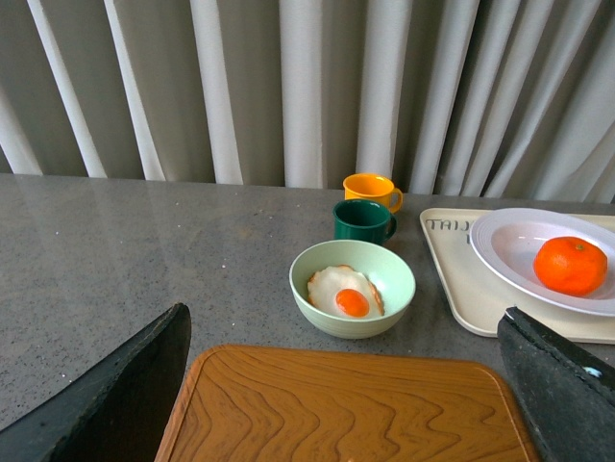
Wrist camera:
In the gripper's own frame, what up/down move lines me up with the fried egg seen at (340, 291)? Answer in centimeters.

down by 19.4 centimetres

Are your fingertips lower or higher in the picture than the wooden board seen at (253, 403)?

higher

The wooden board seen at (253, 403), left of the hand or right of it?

left

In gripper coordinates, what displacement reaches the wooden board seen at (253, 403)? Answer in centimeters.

left by 5.4 centimetres, down by 21.3 centimetres and forward by 13.1 centimetres

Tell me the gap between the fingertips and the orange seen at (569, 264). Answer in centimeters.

approximately 43.6 centimetres

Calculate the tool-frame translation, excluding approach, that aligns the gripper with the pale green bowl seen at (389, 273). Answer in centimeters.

right by 8.5 centimetres and down by 18.6 centimetres

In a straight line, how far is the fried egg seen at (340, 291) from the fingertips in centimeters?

approximately 32.4 centimetres

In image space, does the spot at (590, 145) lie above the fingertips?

yes

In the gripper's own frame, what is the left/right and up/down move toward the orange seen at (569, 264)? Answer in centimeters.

right by 28.8 centimetres and down by 17.3 centimetres

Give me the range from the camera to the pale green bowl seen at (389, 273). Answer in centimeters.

approximately 43.6 centimetres

